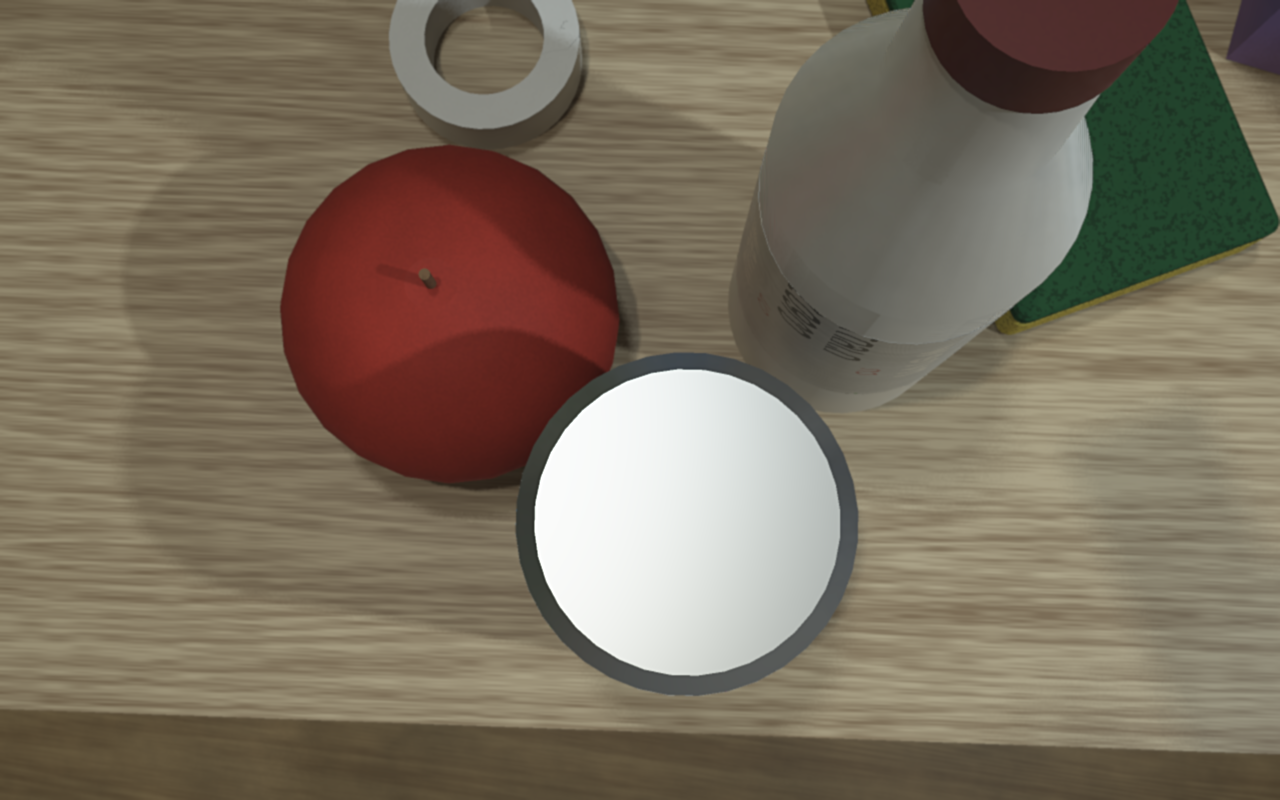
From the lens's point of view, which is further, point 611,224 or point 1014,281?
point 611,224

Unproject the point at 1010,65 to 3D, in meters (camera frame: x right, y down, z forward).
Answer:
(0.047, -0.042, 0.195)

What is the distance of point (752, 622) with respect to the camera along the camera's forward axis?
29.2 cm

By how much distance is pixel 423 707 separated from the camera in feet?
1.34

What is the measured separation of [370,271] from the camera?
349 millimetres

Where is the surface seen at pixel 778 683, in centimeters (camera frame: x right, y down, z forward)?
(3.7, 7.5, 41.1)

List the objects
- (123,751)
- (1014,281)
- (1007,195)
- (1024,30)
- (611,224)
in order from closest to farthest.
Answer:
(1024,30) < (1007,195) < (1014,281) < (611,224) < (123,751)

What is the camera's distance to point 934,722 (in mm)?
409

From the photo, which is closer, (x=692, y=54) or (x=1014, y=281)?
(x=1014, y=281)

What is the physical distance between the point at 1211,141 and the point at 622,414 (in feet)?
0.65

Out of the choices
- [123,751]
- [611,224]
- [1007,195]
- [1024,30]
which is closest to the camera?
[1024,30]

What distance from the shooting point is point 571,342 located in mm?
358

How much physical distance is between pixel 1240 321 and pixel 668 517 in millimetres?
208

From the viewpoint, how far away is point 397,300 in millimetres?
347

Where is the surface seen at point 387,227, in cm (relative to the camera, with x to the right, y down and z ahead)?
(-5.7, -3.9, 35.1)

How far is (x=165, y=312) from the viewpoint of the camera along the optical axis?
16.68 inches

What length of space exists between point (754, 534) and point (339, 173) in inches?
7.55

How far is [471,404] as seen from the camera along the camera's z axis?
13.83 inches

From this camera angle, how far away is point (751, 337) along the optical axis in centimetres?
38.8

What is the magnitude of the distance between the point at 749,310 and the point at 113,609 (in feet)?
0.62

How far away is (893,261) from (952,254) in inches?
0.42

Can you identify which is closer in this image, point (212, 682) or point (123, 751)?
point (212, 682)

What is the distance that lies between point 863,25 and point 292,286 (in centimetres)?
15.3
